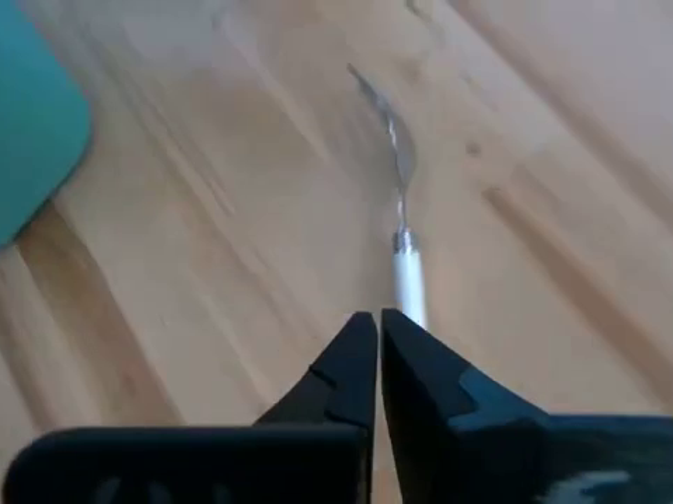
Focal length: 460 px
I need the actual distance from the surface at <509, 403> to the surface at <547, 233>, not the on-screen one. A rough figure will do.
Answer:
13cm
Report the depth value at the surface at <363, 389>. A rough figure will do.
Answer:
7cm
Please report the distance between the lens and the surface at <609, 403>. A rough figure will do.
Answer:
17cm
Check if the surface at <547, 233> is closer to camera than the surface at <80, 160>. Return a boolean.
Answer:
true
Determine whether the surface at <306, 364> or the surface at <509, 403> is closer to the camera.
Answer:
the surface at <509, 403>
Under 50cm from the camera, the surface at <208, 209>? Return a boolean.
Answer:
true
